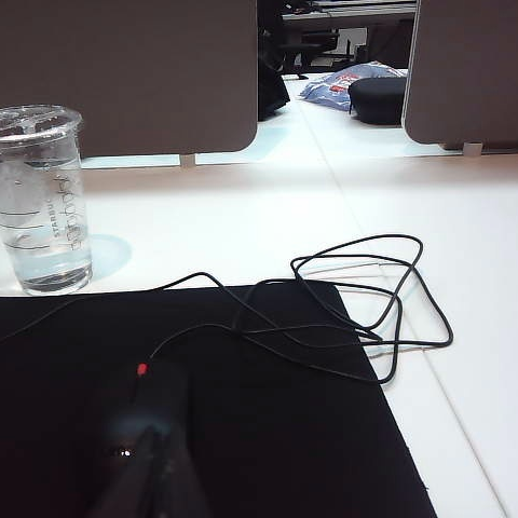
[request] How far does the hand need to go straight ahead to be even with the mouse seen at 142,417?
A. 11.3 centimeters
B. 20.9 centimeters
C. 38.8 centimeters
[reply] A. 11.3 centimeters
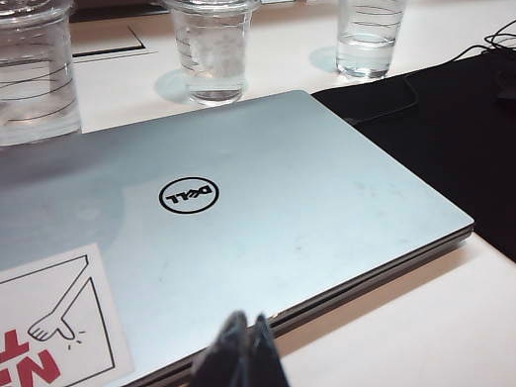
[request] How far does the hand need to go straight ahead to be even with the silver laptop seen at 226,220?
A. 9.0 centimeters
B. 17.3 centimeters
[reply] B. 17.3 centimeters
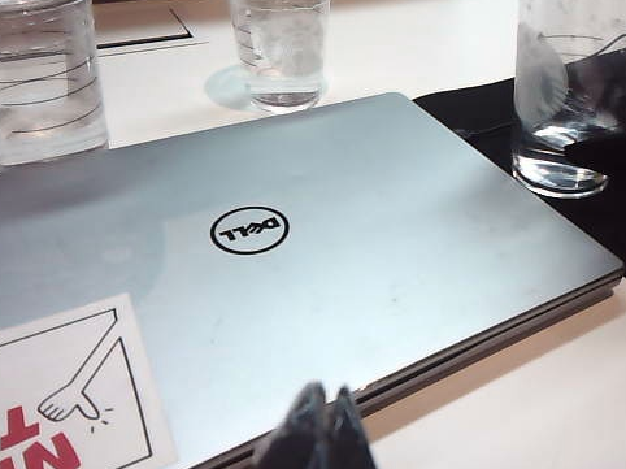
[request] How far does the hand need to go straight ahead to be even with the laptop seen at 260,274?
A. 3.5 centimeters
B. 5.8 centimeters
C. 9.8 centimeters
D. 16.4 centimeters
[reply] D. 16.4 centimeters
